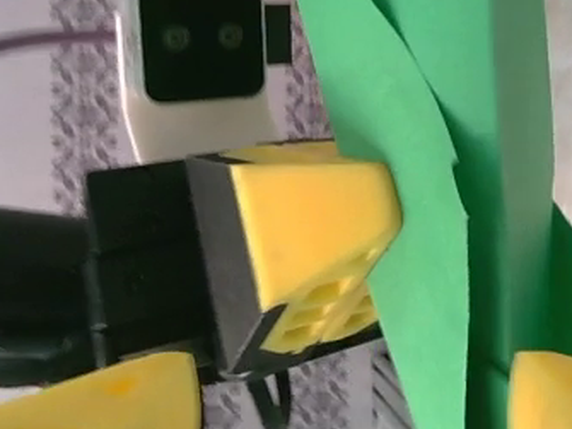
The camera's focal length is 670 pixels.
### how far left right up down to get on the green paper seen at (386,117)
Roughly 0.3 inches to the right and 0.5 inches up.

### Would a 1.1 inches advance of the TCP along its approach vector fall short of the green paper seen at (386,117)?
yes

